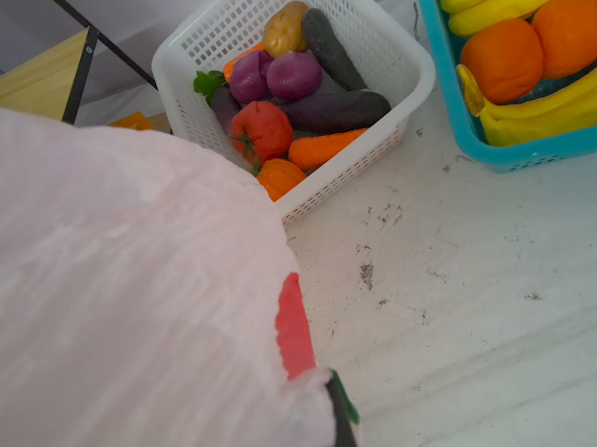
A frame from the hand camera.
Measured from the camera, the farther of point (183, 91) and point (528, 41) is point (183, 91).
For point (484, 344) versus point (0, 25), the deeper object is point (0, 25).
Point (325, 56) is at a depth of 41.5 cm.
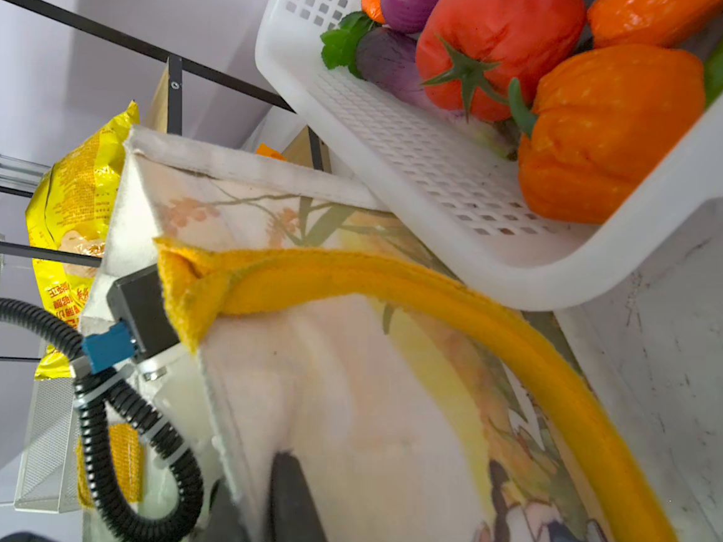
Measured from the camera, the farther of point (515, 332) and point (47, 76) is point (47, 76).
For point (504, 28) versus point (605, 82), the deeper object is point (504, 28).
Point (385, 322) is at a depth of 14.6 cm.
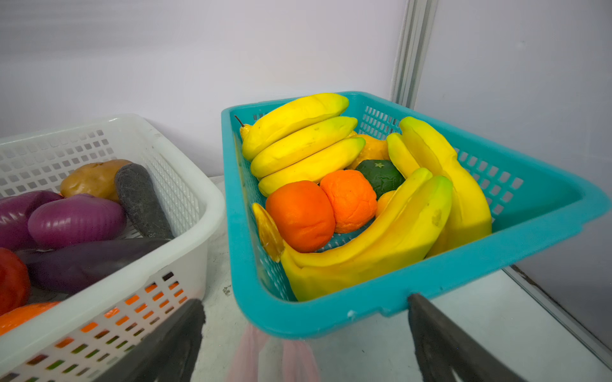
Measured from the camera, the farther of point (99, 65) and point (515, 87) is point (99, 65).
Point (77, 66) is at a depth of 30.5 cm.
